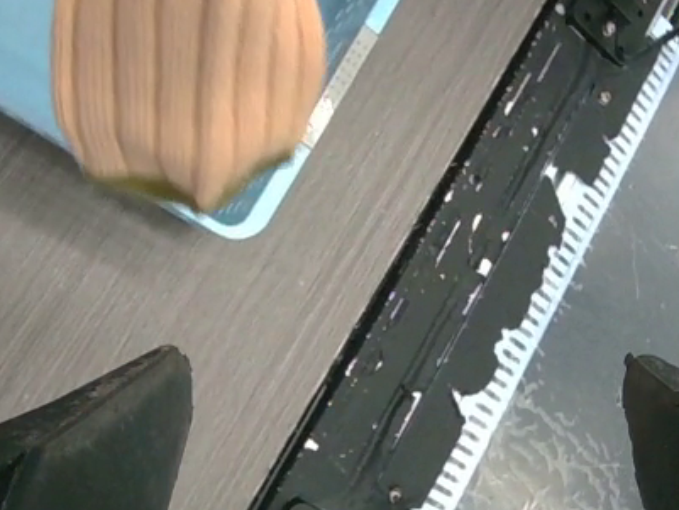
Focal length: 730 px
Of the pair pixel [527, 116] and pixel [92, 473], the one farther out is pixel [527, 116].
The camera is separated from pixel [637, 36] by 58.6 cm.
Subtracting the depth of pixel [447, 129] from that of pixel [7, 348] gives -10.5 cm.
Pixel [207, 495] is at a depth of 46.3 cm.
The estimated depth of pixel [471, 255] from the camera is 53.3 cm.
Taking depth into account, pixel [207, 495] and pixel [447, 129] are 29.7 cm apart.
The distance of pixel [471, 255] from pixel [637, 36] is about 24.1 cm.
